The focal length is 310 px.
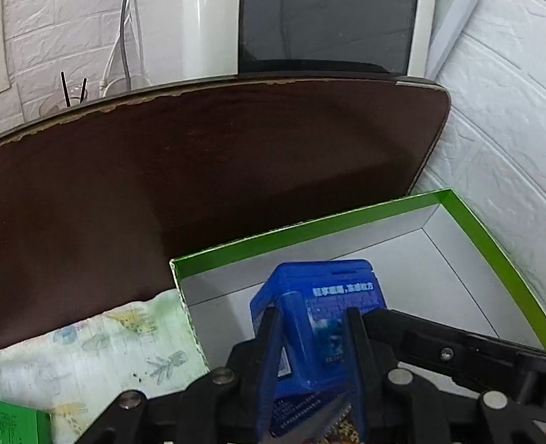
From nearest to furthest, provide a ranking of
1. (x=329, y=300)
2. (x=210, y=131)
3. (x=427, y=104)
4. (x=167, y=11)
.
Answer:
(x=329, y=300)
(x=210, y=131)
(x=167, y=11)
(x=427, y=104)

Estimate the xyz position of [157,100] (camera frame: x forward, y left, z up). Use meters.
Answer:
(0.122, 0.052, 0.052)

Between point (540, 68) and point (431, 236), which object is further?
point (431, 236)

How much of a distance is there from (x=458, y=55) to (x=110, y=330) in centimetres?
38.0

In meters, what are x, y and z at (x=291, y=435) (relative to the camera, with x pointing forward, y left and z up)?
(0.180, -0.008, -0.148)

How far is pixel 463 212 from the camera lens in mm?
272

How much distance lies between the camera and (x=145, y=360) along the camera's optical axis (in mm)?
202

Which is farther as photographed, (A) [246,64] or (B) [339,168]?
(B) [339,168]

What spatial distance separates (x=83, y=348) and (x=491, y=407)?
0.244 m

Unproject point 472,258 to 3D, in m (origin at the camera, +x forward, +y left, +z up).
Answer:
(0.272, -0.205, -0.036)

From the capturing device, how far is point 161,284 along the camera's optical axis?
0.701 ft

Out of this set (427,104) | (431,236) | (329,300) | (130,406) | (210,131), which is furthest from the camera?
(431,236)

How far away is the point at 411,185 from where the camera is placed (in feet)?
0.982

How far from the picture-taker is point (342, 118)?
0.184 metres

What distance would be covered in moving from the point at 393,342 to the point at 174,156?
12.9 centimetres

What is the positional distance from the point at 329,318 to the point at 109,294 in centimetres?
15.4

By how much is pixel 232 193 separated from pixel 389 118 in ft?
0.403

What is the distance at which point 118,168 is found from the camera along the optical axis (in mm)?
135

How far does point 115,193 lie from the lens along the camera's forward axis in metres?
0.143

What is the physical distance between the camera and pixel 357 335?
0.316 feet

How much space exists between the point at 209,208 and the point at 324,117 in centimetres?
8.8

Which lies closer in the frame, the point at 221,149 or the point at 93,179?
the point at 93,179

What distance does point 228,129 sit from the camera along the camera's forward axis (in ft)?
0.501
